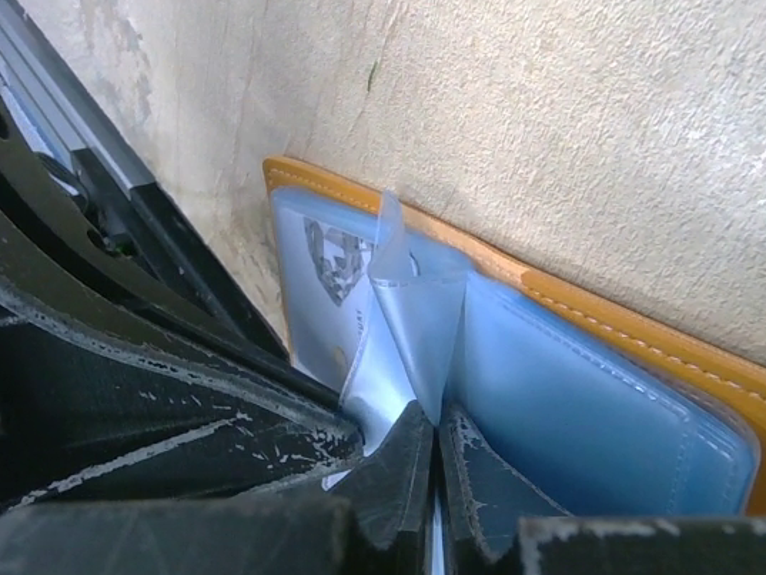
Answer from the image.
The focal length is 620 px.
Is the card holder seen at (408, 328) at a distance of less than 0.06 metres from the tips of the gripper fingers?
yes

